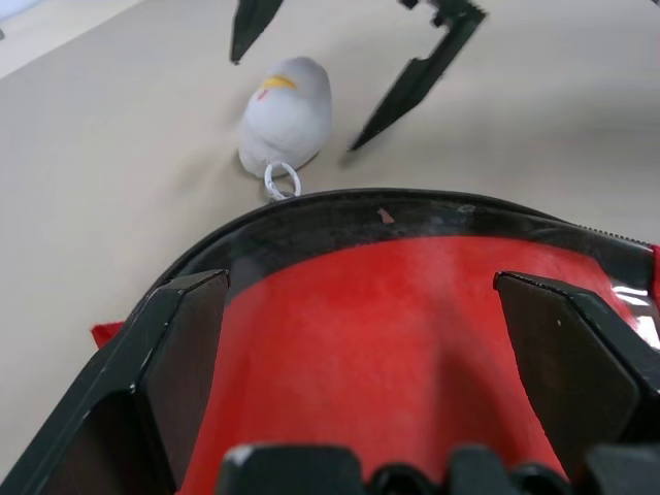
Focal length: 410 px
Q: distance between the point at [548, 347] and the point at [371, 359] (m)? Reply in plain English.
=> A straight line from the point at [548, 347] to the point at [371, 359] would be 0.060 m long.
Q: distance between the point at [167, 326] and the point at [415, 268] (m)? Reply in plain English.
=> A straight line from the point at [167, 326] to the point at [415, 268] would be 0.090 m long.
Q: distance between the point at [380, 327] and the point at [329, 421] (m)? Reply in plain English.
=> A straight line from the point at [380, 327] to the point at [329, 421] would be 0.037 m long.
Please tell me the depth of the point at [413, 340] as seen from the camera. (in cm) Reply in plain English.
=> The point at [413, 340] has a depth from the camera of 13.0 cm.
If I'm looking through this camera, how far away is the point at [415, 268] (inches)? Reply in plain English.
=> From the viewpoint of this photo, the point at [415, 268] is 5.4 in away.
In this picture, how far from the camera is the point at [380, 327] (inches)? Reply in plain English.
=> From where the picture was taken, the point at [380, 327] is about 5.4 in away.
